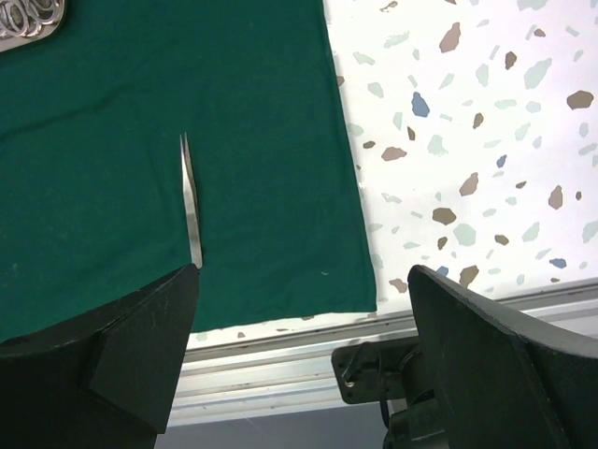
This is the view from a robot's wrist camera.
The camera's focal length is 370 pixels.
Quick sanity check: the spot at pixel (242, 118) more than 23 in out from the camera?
no
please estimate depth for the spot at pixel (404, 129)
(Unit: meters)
Roughly 0.310 m from the viewpoint.
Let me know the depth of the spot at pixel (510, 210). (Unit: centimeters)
32.4 cm or so.
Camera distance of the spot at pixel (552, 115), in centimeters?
Approximately 29.4 cm.
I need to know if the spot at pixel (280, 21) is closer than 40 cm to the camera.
yes
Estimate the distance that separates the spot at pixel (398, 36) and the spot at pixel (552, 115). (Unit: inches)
Looks like 5.5 in.
